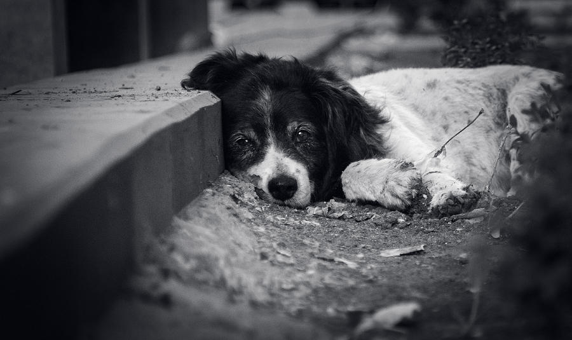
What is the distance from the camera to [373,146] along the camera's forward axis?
14.0 feet

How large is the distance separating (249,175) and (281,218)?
438 millimetres

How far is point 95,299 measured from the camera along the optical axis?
5.78ft

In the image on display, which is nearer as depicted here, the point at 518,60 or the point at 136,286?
the point at 136,286

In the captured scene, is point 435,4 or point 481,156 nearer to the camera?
point 481,156

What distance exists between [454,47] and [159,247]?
4.50 metres

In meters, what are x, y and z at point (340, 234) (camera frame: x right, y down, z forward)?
(0.30, 0.35, 3.40)

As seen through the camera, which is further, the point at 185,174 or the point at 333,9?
the point at 333,9

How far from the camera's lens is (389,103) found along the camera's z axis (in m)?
4.84

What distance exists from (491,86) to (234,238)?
10.4 feet

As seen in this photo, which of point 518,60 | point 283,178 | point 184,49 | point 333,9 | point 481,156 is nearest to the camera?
point 283,178

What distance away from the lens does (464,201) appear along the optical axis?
3631 millimetres

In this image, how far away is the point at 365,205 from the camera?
3.91m

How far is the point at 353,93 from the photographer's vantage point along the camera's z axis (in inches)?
172

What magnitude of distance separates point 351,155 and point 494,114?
5.01ft

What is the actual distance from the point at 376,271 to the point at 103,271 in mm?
1358

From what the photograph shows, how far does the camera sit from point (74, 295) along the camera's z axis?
5.33ft

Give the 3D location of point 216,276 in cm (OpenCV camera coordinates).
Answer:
(-26, 39, 226)

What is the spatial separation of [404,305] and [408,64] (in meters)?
8.06

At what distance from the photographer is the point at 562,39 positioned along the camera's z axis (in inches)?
147

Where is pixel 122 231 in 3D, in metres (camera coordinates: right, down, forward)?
(-0.54, 0.21, 2.05)

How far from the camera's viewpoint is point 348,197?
396cm

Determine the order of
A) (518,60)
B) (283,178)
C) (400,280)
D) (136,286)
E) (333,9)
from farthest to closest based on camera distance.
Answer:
(333,9) → (518,60) → (283,178) → (400,280) → (136,286)
